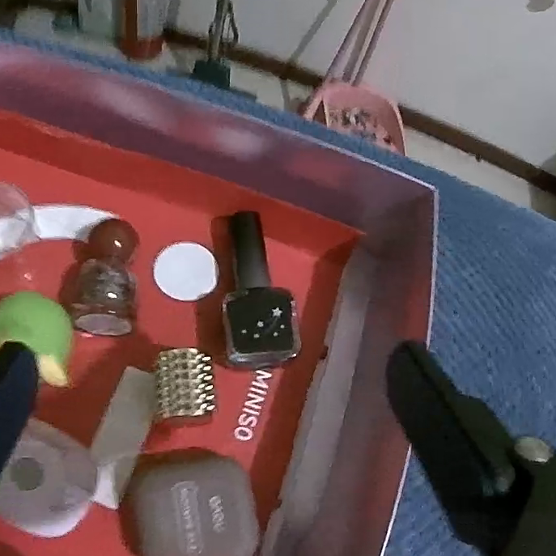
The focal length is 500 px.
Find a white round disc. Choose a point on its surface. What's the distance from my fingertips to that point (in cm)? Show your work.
Where the fingertips would meet: at (215, 349), depth: about 12.9 cm
White round disc: at (186, 273), depth: about 25.0 cm
Forward = object depth - fingertip depth = 25.0 - 12.9 = 12.1 cm
Right of the fingertips: about -1.4 cm
Down from the fingertips: about -0.6 cm
Straight-line distance = sqrt(forward^2 + right^2 + down^2) = sqrt(12.1^2 + (-1.4)^2 + (-0.6)^2) = 12.2 cm
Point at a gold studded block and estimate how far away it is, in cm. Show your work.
Location: (184, 384)
Opposite edges: (155, 386), (214, 384)
Apparent size = sqrt((214 - 155)^2 + (386 - 384)^2) = 59 px
True size: about 2.5 cm
Depth = focal length * true size / apparent size = 500 * 2.5 / 59 = 21.2 cm
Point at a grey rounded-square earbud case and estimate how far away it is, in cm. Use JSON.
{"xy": [194, 518], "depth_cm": 16.8}
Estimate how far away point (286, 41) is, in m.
1.34
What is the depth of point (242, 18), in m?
1.32
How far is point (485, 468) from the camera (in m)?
0.06
